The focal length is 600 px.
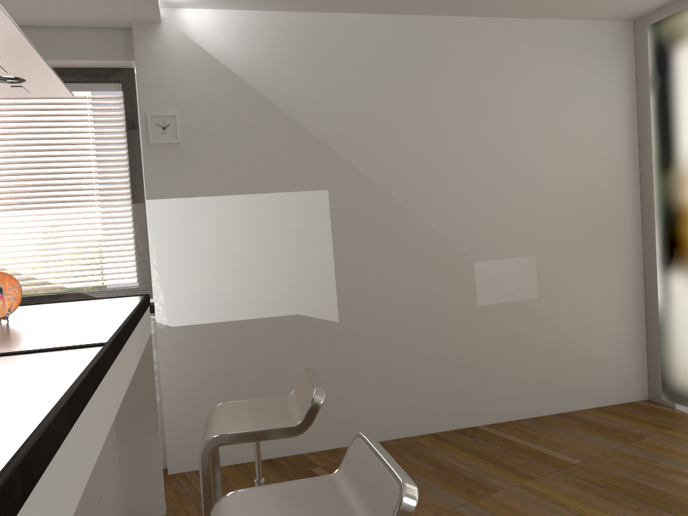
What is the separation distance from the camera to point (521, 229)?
13.4 feet

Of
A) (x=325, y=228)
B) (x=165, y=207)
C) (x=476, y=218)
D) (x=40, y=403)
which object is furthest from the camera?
(x=476, y=218)

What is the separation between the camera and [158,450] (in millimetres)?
3023

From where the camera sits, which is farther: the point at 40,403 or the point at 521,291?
the point at 521,291

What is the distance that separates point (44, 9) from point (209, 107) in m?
0.98

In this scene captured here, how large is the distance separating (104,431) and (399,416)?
2764 millimetres

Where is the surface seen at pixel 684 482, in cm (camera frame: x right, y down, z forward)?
(174, 114, 304)

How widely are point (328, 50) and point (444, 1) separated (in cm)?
77

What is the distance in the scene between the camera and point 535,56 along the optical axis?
4085 millimetres

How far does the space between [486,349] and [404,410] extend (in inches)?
27.7

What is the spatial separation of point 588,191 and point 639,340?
1170 millimetres

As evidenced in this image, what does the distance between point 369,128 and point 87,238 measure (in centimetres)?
190

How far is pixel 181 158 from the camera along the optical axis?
3.53 meters

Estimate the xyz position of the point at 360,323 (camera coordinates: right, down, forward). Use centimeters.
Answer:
(11, 42, 383)

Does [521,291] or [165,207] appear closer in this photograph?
[165,207]

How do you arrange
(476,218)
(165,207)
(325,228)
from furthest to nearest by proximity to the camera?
(476,218) > (325,228) > (165,207)

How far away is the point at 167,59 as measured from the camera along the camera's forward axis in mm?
3493

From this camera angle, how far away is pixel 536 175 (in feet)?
13.5

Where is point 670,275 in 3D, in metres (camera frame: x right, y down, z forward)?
(2.24, 0.12, 4.08)

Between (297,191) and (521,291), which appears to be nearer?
(297,191)

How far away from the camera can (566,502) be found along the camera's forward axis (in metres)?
2.90

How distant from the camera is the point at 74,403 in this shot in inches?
41.9

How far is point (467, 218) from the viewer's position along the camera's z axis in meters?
4.00
